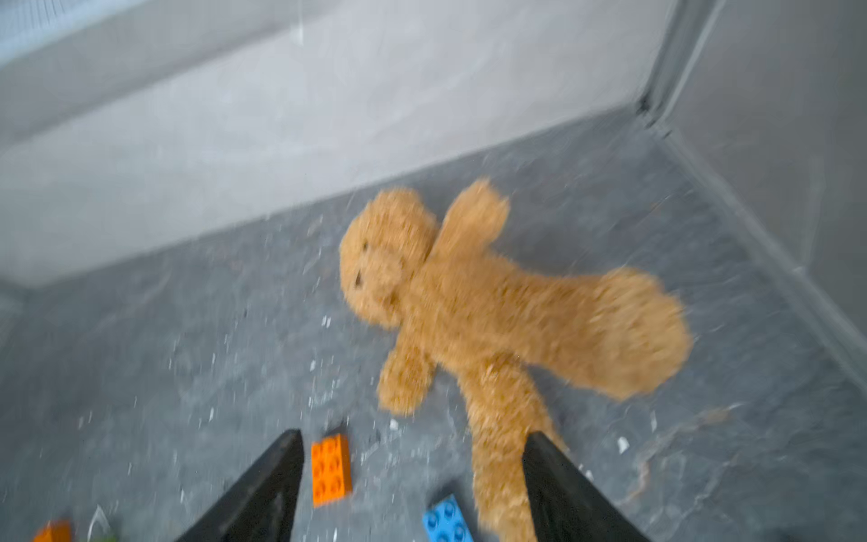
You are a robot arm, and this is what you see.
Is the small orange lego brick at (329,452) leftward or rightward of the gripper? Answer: Left.
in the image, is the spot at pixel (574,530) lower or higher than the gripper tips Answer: Lower.
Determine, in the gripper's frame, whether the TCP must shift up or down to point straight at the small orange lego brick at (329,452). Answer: Down.
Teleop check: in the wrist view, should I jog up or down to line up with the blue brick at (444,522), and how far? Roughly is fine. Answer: Down: 8 in.
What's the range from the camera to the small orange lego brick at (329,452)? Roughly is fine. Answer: 12 in.
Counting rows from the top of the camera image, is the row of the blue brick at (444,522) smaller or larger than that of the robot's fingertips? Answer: Larger.
